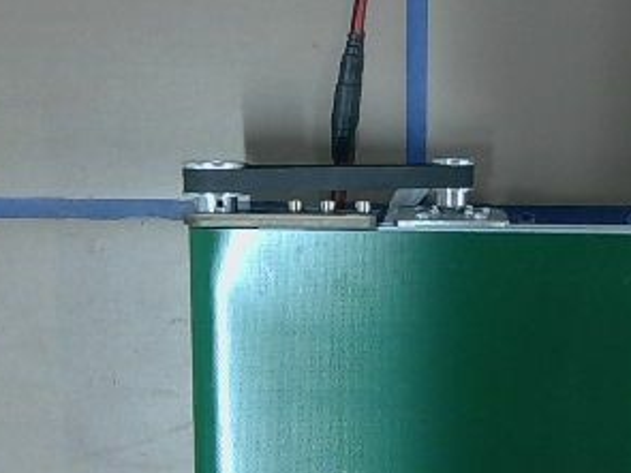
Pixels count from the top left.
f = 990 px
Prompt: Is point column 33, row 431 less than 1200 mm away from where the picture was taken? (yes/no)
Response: Yes

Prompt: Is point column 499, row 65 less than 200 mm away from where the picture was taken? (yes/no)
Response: No

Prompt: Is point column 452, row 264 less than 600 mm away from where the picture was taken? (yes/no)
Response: Yes

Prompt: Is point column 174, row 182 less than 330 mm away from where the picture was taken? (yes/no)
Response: No

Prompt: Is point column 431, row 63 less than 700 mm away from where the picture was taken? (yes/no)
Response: Yes

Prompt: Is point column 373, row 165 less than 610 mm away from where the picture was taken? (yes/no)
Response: Yes

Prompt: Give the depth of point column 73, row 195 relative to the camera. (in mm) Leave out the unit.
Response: 502

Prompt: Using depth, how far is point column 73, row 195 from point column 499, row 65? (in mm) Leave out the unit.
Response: 215

